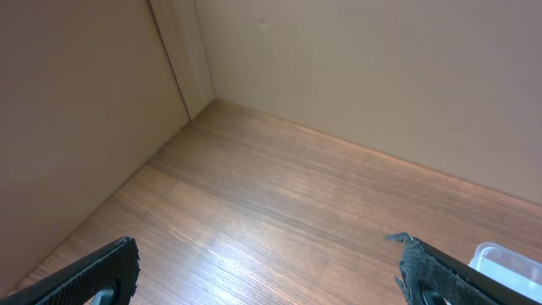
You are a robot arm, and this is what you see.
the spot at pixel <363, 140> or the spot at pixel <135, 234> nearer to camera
The spot at pixel <135, 234>.
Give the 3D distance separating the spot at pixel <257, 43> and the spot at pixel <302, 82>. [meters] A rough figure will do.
0.13m.
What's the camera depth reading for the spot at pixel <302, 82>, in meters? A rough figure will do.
0.61m.
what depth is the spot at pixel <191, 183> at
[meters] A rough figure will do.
0.62m.
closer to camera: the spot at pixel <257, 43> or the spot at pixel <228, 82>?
The spot at pixel <257, 43>.
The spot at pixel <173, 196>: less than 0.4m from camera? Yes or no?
No.
